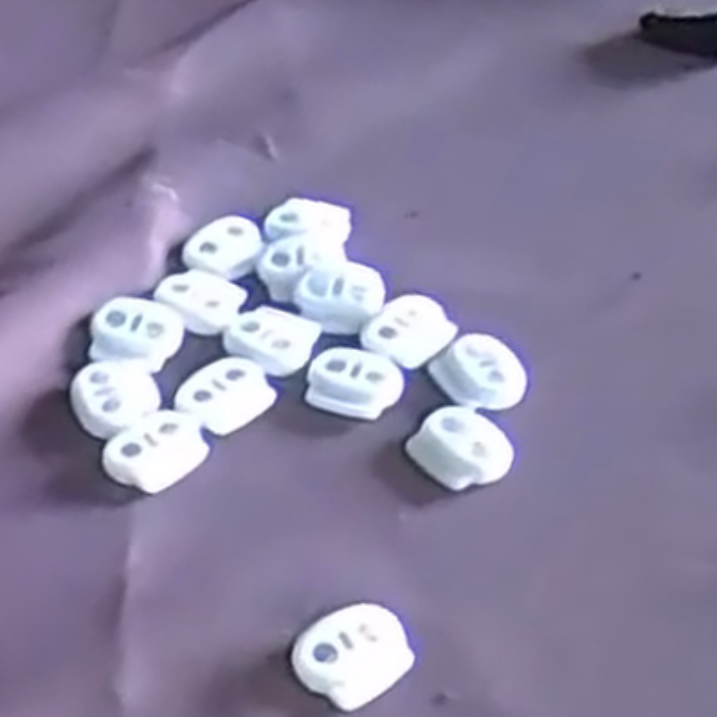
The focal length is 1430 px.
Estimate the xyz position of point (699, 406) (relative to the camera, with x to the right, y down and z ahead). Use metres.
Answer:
(0.079, 0.011, 0.334)

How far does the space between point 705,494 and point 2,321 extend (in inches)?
6.71

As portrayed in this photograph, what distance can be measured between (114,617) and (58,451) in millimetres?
55

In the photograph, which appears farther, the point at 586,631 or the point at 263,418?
the point at 263,418

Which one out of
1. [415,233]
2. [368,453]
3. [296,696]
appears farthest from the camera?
[415,233]

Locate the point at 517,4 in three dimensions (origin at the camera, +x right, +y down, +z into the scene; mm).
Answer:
(52, -116, 469)

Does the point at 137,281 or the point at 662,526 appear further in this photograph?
the point at 137,281

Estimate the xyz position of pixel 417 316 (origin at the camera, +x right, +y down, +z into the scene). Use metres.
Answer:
(0.014, -0.010, 0.351)

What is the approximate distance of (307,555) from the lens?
1.002 ft

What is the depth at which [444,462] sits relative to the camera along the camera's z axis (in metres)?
0.32

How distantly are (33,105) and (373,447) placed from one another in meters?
0.17

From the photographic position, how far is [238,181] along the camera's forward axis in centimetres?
39.9

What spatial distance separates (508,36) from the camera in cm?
45.3

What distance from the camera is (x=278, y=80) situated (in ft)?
1.42

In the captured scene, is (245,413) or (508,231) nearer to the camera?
(245,413)

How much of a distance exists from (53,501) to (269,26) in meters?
0.20

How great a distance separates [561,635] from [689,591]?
0.03 meters

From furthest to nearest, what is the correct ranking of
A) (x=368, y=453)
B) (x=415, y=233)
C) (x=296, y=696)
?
1. (x=415, y=233)
2. (x=368, y=453)
3. (x=296, y=696)

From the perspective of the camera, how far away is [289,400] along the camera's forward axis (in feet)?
1.10

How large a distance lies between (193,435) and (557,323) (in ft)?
0.31

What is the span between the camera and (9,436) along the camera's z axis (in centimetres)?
33.3

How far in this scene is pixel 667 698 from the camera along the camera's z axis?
0.27m

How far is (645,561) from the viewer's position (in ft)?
0.98
